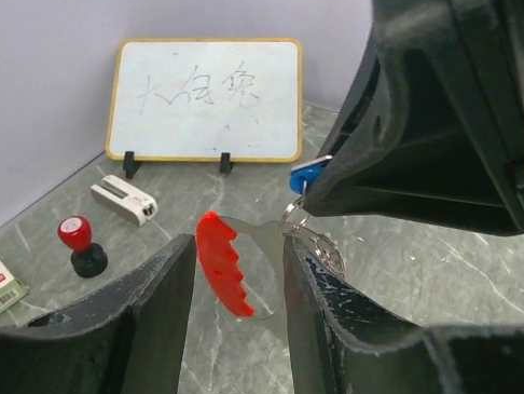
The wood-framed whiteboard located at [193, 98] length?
29.8 centimeters

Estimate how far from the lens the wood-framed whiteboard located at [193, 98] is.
66.1 centimeters

